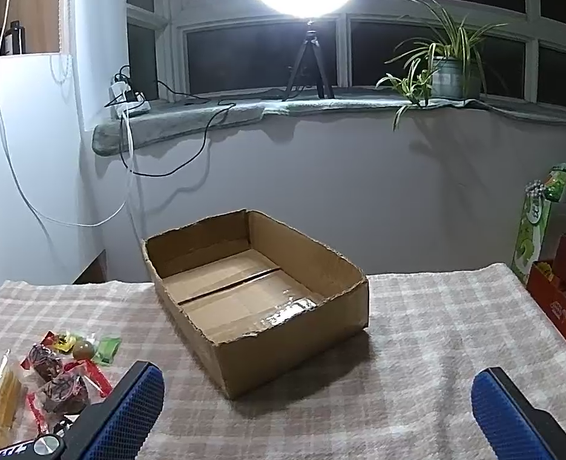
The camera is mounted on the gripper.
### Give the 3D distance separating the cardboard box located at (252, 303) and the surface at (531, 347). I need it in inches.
12.3 in

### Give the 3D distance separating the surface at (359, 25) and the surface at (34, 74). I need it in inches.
48.3 in

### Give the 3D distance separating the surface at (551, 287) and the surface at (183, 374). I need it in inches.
30.9 in

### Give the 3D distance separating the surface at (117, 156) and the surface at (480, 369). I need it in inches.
33.4 in

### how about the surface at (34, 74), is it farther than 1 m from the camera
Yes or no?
No

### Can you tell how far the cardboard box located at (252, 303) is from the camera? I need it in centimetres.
42.5 cm

